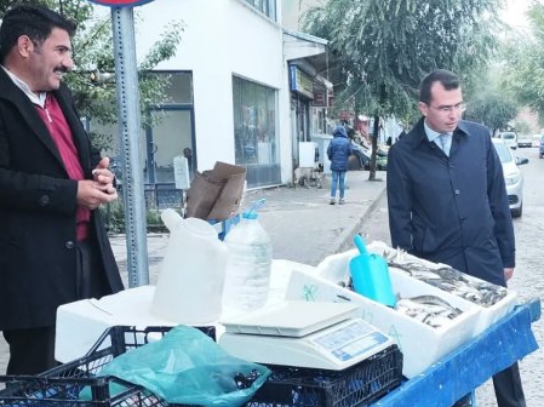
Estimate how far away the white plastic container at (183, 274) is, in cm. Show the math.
Edges: (197, 218), (185, 325)
Physical span ~ 33.9 cm
Span in pixels = sqrt((197 - 185)**2 + (325 - 218)**2) = 108 px
Focal length ~ 890 px
Depth = focal length * physical span / span in pixels = 890 * 33.9 / 108 = 279.4 cm
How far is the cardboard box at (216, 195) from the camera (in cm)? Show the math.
Edges: (188, 193), (244, 192)
Physical span ~ 23.1 cm
Span in pixels = sqrt((244 - 188)**2 + (193 - 192)**2) = 56 px
Depth = focal length * physical span / span in pixels = 890 * 23.1 / 56 = 367.1 cm
